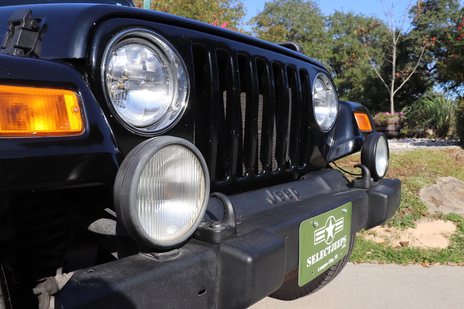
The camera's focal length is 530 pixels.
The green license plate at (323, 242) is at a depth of 118 cm.
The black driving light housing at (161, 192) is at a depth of 88 cm.
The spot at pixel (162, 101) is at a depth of 100 cm.
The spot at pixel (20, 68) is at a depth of 81 cm.
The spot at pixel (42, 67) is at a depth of 83 cm.
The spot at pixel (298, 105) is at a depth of 133 cm.
